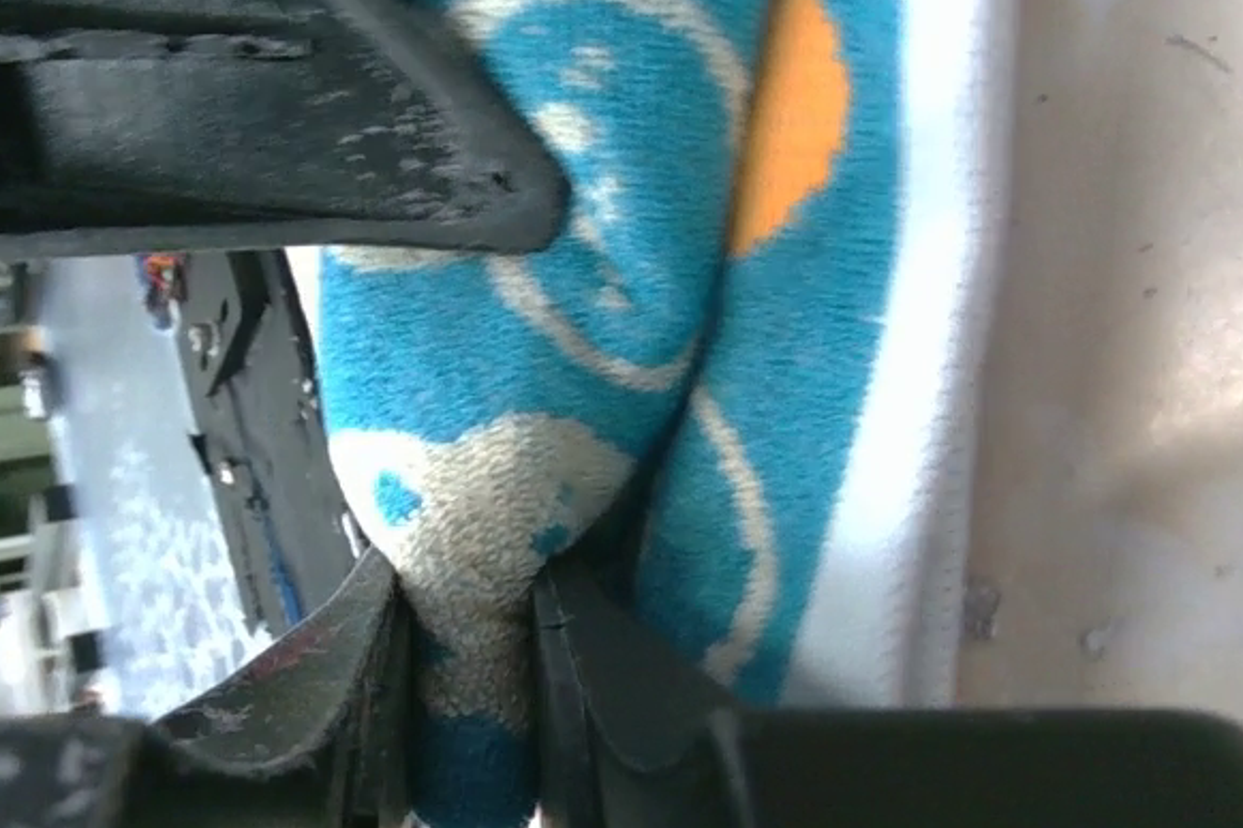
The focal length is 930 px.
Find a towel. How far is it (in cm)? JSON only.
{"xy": [741, 48], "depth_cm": 10.0}
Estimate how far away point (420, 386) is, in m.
0.11
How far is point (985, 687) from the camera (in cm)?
10.8
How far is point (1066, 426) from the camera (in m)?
0.10
